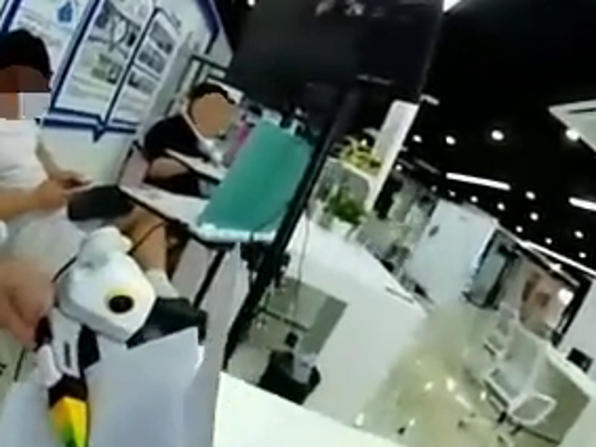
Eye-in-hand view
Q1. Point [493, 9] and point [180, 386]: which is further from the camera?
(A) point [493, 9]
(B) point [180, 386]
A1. A

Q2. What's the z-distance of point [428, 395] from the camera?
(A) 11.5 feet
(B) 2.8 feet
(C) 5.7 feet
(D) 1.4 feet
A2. A

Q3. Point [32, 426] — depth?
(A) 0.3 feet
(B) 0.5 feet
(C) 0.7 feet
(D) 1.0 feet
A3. D

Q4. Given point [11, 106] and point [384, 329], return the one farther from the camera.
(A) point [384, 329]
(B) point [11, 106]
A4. A

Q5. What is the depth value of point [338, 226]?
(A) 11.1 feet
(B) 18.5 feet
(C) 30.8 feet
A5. A

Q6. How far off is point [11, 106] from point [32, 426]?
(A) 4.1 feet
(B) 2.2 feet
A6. A

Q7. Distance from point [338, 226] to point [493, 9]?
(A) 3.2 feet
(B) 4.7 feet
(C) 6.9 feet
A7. C

